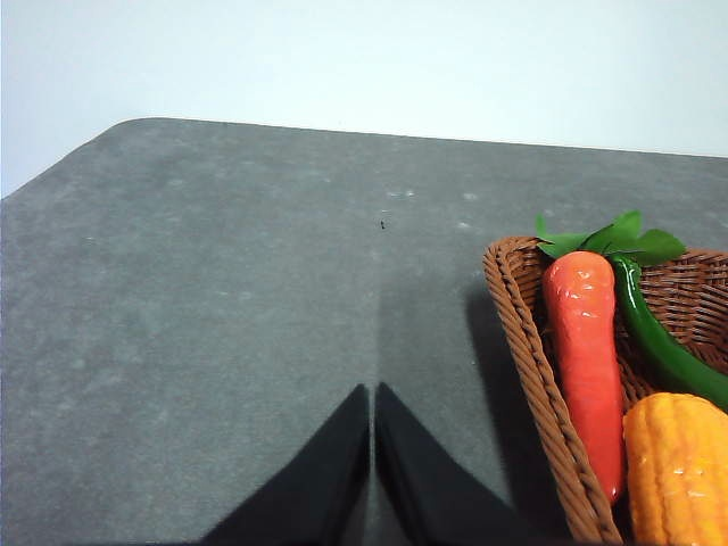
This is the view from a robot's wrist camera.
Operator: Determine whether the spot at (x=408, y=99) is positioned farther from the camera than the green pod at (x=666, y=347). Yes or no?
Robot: Yes
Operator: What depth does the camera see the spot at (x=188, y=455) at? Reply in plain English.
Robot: The spot at (x=188, y=455) has a depth from the camera of 10.0 in.
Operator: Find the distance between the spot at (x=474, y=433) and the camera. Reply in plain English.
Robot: In camera coordinates, the spot at (x=474, y=433) has a depth of 11.0 in.
